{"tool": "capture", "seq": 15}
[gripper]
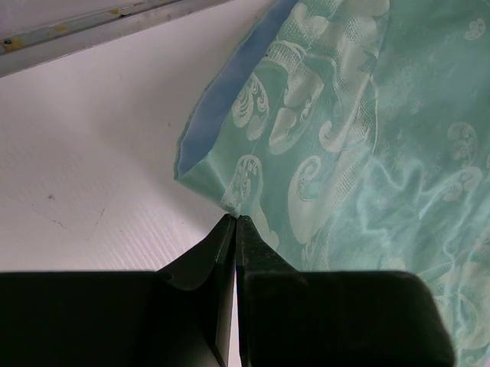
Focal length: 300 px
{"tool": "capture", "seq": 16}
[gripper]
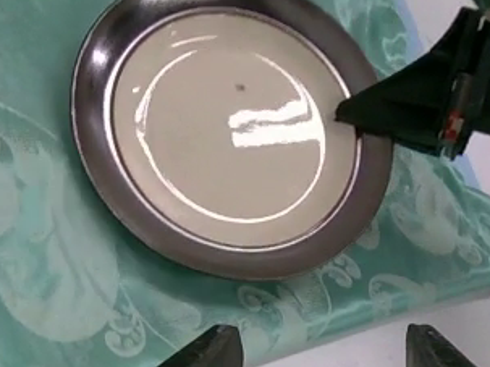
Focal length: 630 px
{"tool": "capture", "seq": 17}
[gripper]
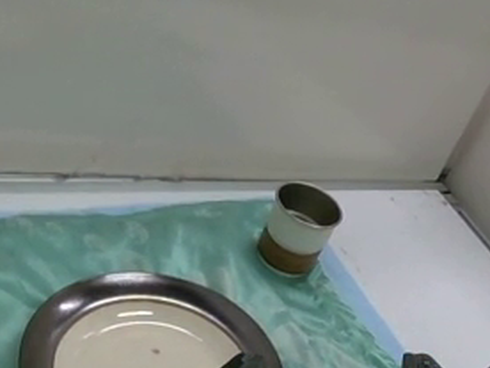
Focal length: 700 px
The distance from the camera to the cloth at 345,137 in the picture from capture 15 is 9.9 inches.
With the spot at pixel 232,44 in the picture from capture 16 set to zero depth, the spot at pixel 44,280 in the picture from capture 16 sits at -3.9 inches.
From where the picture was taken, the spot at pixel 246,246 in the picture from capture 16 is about 16.5 inches away.
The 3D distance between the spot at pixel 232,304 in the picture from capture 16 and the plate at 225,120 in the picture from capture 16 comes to 5.1 inches.
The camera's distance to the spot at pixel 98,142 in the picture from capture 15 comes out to 7.6 inches.
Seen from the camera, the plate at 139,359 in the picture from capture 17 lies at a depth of 23.8 inches.
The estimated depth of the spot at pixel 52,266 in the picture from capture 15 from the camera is 7.5 inches.
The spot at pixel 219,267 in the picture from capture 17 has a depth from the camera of 28.1 inches.
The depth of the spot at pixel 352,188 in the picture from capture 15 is 10.4 inches.
